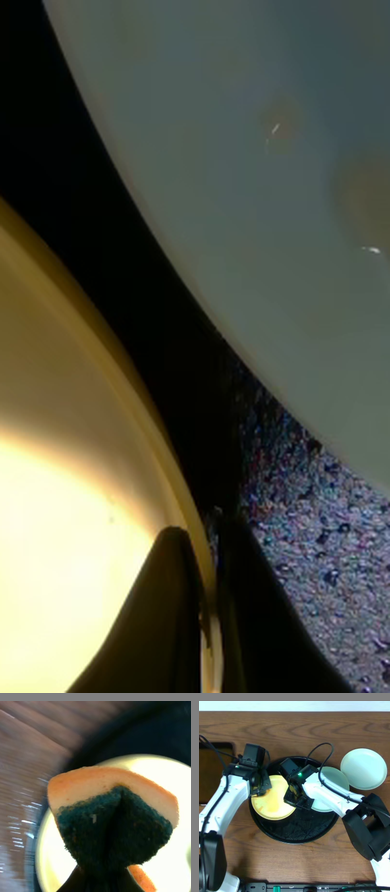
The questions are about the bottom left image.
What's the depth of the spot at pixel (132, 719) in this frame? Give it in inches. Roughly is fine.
~6 in
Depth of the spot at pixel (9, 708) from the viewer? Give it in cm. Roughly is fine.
~15 cm
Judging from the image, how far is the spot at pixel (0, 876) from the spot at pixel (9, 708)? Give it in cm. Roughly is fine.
~16 cm
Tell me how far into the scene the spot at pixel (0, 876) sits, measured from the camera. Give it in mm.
~178 mm
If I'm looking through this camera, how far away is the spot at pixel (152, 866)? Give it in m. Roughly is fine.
~0.18 m
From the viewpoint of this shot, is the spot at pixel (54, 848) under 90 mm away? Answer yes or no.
No
